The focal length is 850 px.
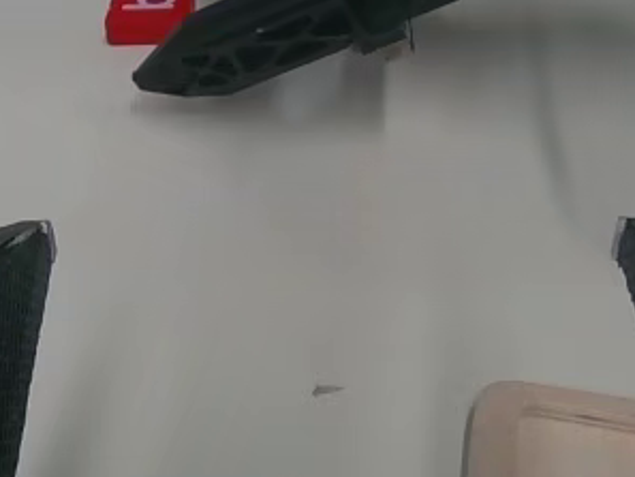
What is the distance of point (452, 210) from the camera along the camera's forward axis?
0.762 feet

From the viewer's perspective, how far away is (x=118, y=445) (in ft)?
0.587

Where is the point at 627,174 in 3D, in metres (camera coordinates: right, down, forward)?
(0.088, -0.018, 0.243)

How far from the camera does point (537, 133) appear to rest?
25.8 centimetres

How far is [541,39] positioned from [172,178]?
0.144 meters

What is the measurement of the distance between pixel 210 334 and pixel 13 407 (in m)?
0.112

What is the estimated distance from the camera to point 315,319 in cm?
20.4

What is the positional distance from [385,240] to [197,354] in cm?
5.9

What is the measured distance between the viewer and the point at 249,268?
8.54 inches

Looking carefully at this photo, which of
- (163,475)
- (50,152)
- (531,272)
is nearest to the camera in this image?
(163,475)

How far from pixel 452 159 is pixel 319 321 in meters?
0.073

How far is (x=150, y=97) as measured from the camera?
0.272 metres

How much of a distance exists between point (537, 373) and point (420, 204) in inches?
2.40

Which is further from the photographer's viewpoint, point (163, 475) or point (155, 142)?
point (155, 142)

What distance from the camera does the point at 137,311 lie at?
8.12 inches

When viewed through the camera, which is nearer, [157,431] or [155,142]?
[157,431]

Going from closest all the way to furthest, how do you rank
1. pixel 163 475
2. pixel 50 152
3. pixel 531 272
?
pixel 163 475 < pixel 531 272 < pixel 50 152

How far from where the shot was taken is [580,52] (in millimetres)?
292

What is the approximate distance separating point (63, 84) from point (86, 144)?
3.7cm

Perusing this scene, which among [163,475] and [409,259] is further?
[409,259]

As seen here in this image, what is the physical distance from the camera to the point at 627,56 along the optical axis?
0.290 meters

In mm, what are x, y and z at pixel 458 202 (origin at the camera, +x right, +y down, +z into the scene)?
(39, -10, 235)

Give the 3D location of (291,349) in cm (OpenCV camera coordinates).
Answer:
(-0.6, 2.6, 19.8)
